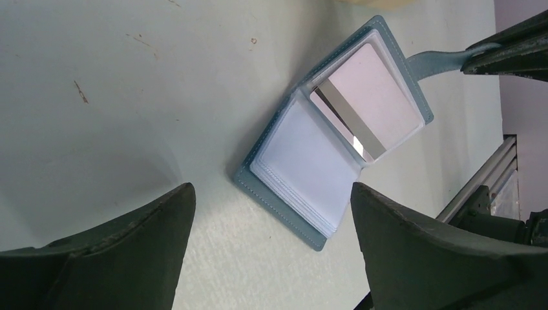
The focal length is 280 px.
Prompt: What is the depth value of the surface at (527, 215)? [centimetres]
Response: The surface at (527, 215) sits about 61 centimetres away.

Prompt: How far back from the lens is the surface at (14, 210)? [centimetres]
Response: That's 11 centimetres.

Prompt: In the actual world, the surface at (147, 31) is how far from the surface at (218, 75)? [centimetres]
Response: Roughly 4 centimetres.

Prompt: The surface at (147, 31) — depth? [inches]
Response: That's 6 inches.

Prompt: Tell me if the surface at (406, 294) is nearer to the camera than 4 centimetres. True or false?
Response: False

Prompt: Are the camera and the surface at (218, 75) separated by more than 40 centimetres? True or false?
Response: False

